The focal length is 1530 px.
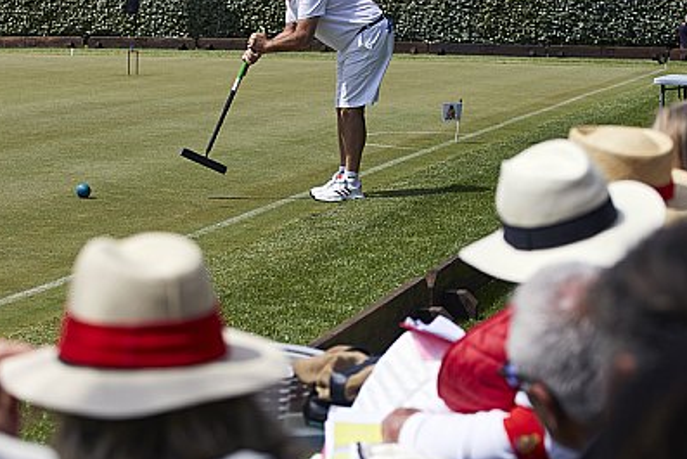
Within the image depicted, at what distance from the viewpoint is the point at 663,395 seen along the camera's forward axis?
1509mm

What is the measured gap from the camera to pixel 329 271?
8747 millimetres

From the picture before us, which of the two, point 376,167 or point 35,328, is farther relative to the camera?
point 376,167

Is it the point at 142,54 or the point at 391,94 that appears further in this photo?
the point at 142,54

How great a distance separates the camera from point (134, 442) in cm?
256

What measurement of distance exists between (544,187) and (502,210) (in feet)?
0.47

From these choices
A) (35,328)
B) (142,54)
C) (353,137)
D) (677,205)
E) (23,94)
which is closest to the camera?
(677,205)

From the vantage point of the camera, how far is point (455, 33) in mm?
40389

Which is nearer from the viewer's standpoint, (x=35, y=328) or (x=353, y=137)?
(x=35, y=328)

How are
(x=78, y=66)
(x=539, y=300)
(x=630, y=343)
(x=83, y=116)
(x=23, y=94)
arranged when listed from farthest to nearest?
(x=78, y=66) → (x=23, y=94) → (x=83, y=116) → (x=539, y=300) → (x=630, y=343)

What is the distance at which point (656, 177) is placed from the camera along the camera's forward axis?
4.42m

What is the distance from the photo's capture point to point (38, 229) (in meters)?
10.6

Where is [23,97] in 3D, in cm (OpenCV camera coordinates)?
(-450, -185, 2151)

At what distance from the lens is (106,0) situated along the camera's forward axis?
42.4 m

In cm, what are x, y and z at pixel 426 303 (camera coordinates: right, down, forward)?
(41, 37, 757)

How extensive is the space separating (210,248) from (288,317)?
246cm

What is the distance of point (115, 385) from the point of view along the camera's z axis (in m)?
2.58

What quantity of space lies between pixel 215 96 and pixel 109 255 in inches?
767

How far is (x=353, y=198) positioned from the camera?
11923 mm

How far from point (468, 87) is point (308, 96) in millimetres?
3490

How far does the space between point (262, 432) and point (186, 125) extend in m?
15.1

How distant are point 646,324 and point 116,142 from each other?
13.8 metres

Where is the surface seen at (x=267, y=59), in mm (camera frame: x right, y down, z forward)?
(-1607, -3578, 32364)
